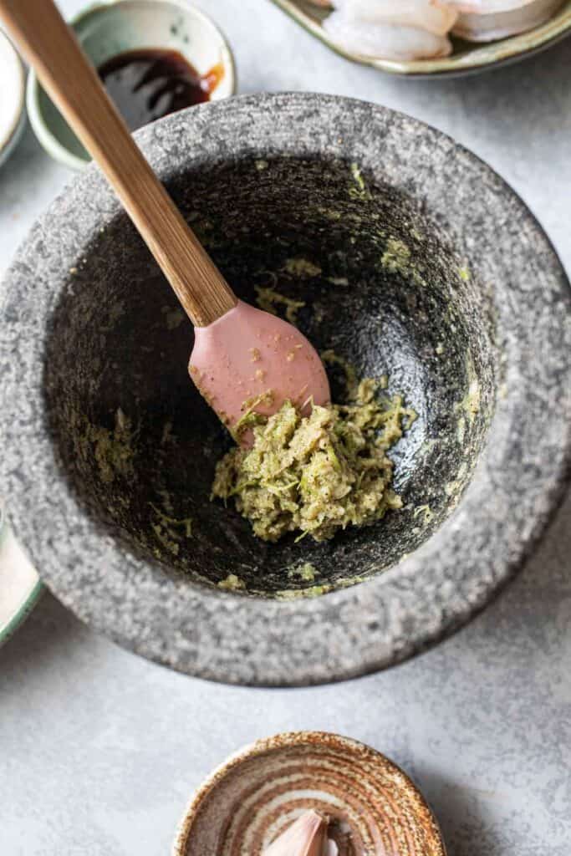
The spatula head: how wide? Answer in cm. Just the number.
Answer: 4.3
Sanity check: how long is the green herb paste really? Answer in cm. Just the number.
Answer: 6.9
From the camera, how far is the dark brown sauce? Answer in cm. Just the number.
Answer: 55.8
